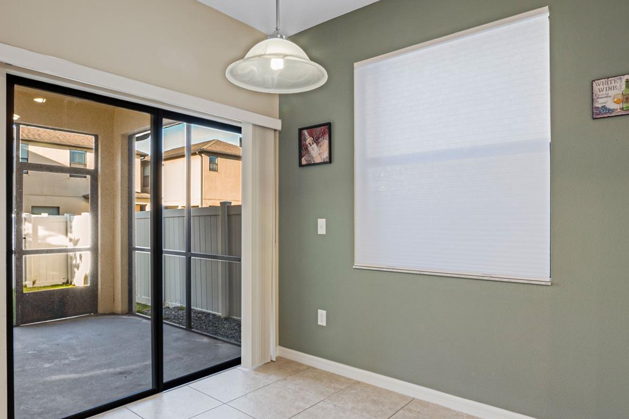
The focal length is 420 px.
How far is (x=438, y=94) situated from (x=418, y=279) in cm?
119

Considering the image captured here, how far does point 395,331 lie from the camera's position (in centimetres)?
286

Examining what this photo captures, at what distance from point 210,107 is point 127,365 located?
182 centimetres

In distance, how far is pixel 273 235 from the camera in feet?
11.2

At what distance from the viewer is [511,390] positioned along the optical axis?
2.39 meters

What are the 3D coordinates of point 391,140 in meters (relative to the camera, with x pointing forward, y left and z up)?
(2.92, -0.53, 0.47)

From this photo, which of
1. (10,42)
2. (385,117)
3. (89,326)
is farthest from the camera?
(385,117)

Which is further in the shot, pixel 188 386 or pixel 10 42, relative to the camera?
pixel 188 386

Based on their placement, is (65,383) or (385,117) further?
(385,117)

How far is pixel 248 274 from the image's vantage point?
326cm

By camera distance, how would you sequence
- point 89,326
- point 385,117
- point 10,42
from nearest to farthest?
point 10,42 < point 89,326 < point 385,117

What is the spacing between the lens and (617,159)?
2.10 meters

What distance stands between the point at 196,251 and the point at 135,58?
136 cm

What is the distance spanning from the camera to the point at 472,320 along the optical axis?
2532mm

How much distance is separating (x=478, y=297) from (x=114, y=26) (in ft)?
8.87

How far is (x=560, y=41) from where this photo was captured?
2.27 m

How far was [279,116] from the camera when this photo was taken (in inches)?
140

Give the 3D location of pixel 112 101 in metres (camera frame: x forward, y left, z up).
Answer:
(2.58, 1.24, 0.66)

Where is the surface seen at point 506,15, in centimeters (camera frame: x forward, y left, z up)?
(246, -109, 110)

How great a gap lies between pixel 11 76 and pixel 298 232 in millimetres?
2094

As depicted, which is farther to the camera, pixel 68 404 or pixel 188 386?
pixel 188 386

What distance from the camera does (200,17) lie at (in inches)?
118

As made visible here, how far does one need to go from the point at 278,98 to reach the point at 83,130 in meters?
1.59
